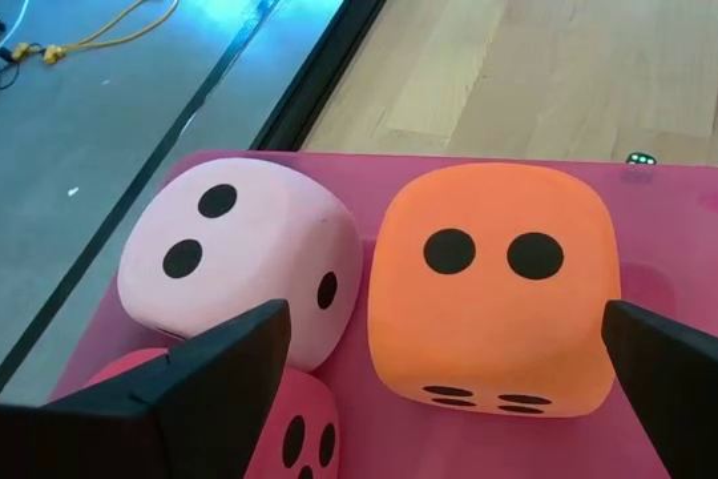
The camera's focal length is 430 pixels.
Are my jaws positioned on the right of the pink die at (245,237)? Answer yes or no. Yes
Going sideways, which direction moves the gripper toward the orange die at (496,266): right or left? right
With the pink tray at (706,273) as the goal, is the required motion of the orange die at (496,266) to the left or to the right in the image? right
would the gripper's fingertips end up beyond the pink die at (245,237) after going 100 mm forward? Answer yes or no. Yes
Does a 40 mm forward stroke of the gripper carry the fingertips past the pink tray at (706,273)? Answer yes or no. No
